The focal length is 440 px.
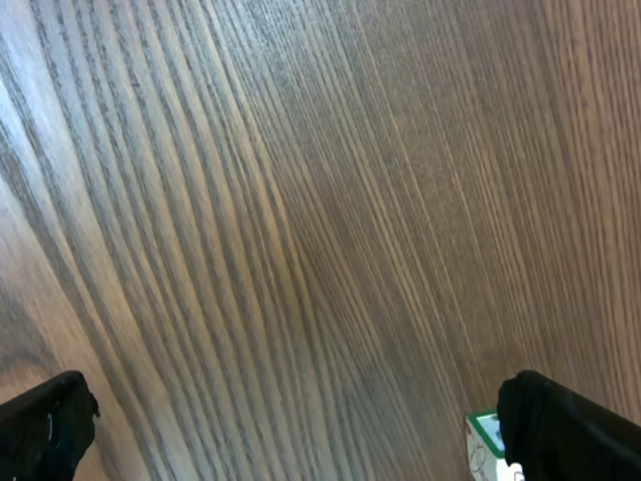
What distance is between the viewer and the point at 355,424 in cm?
19.6

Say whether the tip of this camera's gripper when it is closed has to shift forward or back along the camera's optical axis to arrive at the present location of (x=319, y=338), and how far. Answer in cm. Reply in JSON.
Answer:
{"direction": "forward", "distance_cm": 8.9}

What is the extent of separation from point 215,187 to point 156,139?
0.03 meters

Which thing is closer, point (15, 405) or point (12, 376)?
point (15, 405)

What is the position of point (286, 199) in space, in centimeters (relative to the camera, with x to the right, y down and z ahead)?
(-1.3, -1.6, 16.9)

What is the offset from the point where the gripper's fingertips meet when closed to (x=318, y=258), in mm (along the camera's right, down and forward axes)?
(4, -27, 81)

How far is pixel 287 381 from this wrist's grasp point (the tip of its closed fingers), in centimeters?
9.6

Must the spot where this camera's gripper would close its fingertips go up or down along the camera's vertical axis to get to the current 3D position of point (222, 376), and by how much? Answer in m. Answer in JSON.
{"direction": "down", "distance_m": 0.024}

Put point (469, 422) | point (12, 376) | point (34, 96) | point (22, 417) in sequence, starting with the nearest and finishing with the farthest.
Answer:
point (22, 417) → point (34, 96) → point (12, 376) → point (469, 422)

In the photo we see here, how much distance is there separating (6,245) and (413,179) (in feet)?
0.52

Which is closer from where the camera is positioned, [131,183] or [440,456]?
[131,183]

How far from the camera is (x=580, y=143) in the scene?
0.590 feet

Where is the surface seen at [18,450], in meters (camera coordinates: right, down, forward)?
(-0.052, 0.036, 0.071)

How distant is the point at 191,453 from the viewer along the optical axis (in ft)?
0.62

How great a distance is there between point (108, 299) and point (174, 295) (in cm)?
2.6

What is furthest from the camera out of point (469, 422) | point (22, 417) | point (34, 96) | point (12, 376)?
point (469, 422)

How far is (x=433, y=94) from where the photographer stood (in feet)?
0.55

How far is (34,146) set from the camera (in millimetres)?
153

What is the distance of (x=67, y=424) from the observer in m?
0.09

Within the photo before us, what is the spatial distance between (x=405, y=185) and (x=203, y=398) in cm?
12.3

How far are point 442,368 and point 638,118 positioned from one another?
131 mm

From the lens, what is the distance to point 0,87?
14.7cm

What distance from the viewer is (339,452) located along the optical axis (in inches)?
7.80

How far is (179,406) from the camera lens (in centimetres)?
18.3

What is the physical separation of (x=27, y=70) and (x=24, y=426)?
130 mm

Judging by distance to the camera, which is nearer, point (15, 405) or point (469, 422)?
point (15, 405)

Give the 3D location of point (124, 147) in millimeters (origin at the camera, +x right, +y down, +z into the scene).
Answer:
(-72, -34, 157)
